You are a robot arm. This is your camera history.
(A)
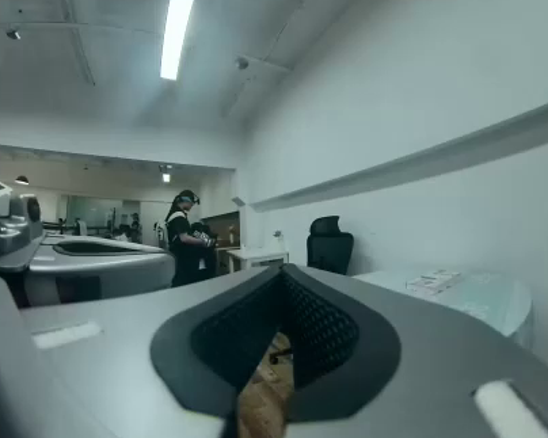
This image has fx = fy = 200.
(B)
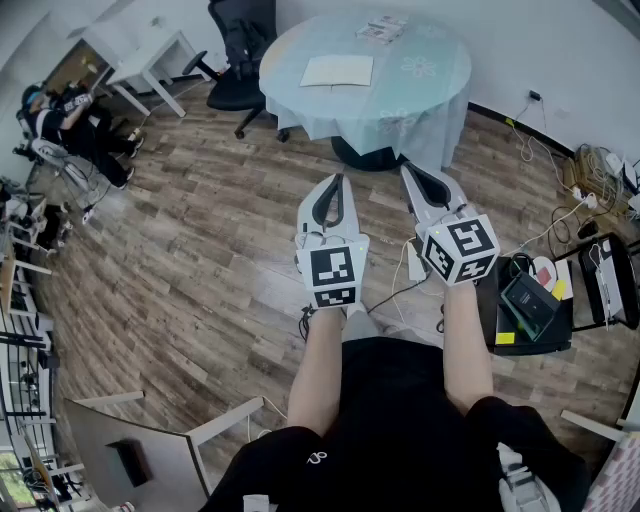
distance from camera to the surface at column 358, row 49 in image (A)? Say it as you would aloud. one hundred twenty-six centimetres
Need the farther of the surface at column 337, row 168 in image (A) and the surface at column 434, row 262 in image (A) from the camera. the surface at column 337, row 168 in image (A)
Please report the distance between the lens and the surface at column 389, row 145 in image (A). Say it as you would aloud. one hundred twenty centimetres
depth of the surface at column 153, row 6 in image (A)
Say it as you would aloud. one hundred twelve centimetres
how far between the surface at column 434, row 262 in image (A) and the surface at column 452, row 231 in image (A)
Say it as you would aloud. twenty-four centimetres
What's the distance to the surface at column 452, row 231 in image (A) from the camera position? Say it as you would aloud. one hundred three centimetres
